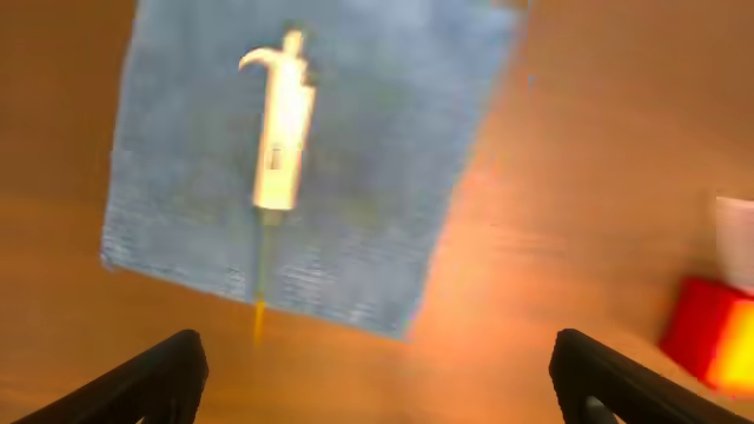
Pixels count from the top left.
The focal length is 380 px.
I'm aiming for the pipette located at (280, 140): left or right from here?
left
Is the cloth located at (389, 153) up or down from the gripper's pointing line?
down
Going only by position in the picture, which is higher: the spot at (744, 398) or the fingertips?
the fingertips
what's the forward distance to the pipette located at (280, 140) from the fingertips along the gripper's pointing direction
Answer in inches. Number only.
8.4
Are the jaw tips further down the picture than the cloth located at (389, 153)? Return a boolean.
true
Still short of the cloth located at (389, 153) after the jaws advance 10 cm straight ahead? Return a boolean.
true
